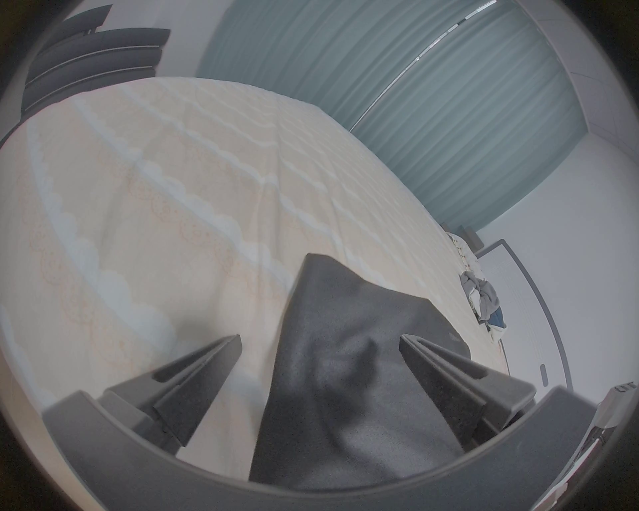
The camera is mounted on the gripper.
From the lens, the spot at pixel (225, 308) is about 3.4in away.
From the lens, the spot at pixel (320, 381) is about 3.3in away.
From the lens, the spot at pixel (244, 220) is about 4.9in away.
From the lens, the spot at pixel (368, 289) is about 5.8in away.
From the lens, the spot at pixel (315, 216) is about 7.3in away.
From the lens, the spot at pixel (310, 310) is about 4.3in away.
